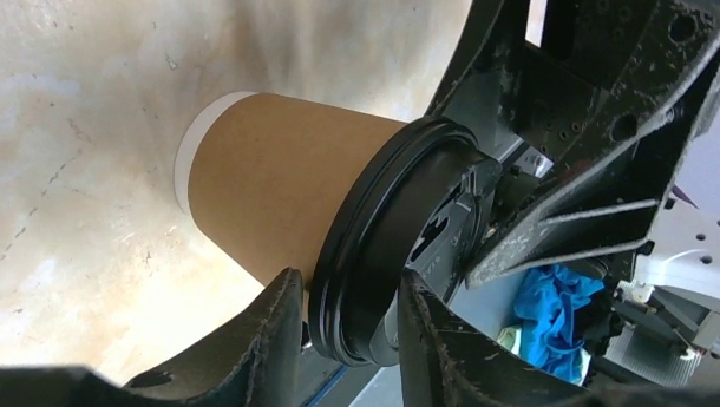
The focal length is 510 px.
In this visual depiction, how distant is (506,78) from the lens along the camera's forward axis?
234 mm

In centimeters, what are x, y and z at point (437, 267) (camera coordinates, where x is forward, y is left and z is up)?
(17.1, -2.6, -2.1)

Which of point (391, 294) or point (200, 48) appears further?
point (200, 48)

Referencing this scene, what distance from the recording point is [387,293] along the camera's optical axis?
14.5 centimetres

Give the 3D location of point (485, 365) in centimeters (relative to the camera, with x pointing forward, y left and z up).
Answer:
(8.0, -2.0, -2.6)

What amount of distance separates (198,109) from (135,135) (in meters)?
0.03

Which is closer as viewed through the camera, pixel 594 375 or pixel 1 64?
pixel 1 64

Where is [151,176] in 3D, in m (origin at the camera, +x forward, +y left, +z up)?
(0.187, 0.077, 0.010)

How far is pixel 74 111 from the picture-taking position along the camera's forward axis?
15.4 centimetres

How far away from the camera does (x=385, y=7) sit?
26.4cm

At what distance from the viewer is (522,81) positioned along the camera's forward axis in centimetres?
24.0

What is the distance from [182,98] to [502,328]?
780 mm

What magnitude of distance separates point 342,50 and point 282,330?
17.5 cm

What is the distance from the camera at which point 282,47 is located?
0.22 m

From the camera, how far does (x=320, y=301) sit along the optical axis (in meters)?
0.15

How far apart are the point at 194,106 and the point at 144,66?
0.03 meters

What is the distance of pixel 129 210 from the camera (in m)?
0.18

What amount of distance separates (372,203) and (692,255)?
377 millimetres

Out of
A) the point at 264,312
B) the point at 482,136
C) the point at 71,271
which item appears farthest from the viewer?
the point at 482,136

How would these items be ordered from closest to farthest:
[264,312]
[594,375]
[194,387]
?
[194,387] < [264,312] < [594,375]

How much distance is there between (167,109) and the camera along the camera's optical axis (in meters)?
0.18

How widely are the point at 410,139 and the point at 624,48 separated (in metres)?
0.10

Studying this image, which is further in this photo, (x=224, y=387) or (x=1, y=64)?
(x=1, y=64)
